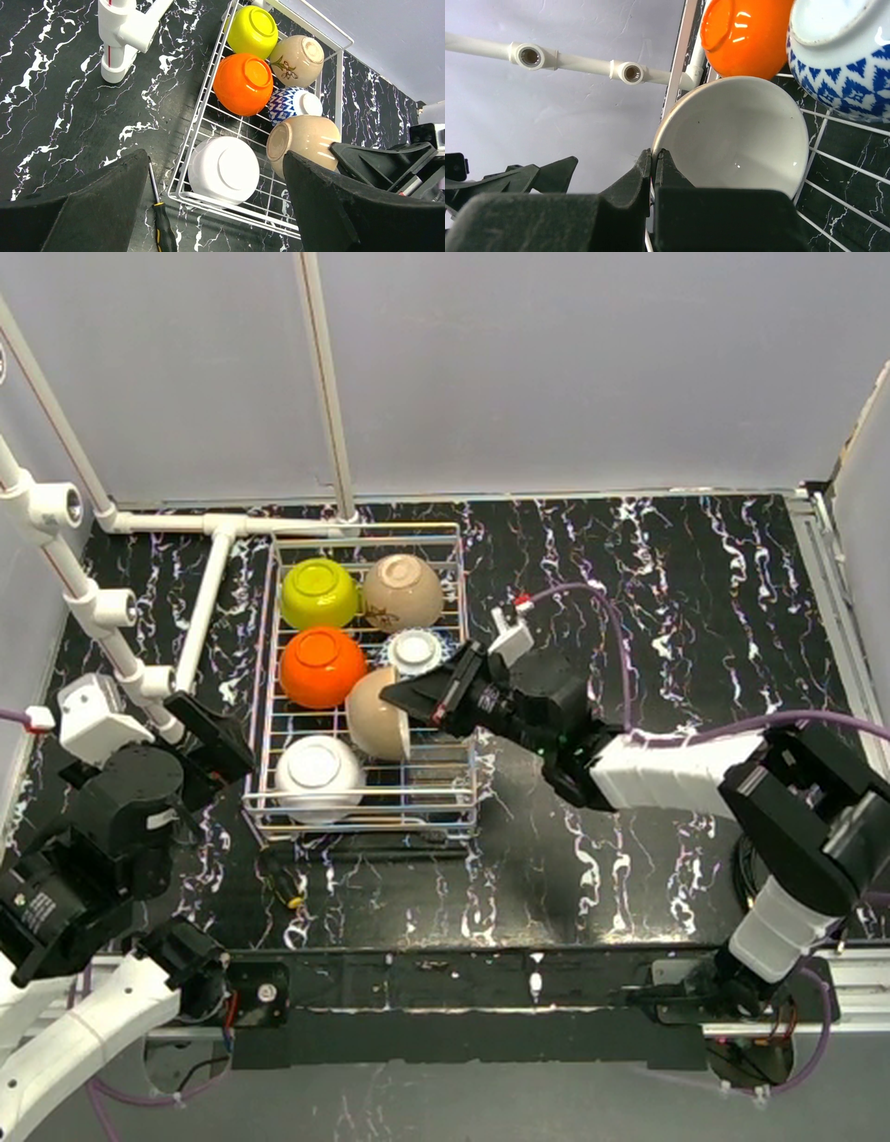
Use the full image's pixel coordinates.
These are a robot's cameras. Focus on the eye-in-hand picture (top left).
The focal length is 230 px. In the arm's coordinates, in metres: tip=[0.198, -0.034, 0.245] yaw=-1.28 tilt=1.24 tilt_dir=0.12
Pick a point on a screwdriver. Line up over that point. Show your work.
Screwdriver: at (163, 237)
Where the gripper would land: (149, 182)
Offset right in the picture ≈ 0.022 m
Offset up in the picture ≈ -0.076 m
Picture right, in the arm's axes = (cos(yaw), sin(yaw)) = (cos(-1.28), sin(-1.28)) = (0.287, -0.958)
Picture up, in the arm's axes = (-sin(yaw), cos(yaw)) = (0.958, 0.287)
Move = offset right × picture right + offset up × picture up = 0.022 × (0.287, -0.958) + (-0.076) × (0.958, 0.287) = (-0.066, -0.043) m
New position = tip + move = (0.198, -0.034) + (-0.066, -0.043) = (0.132, -0.077) m
Distance to move = √((-0.066)² + (-0.043)²) = 0.079 m
Lined up already (within 0.02 m)? 0.079 ≥ 0.02, so no
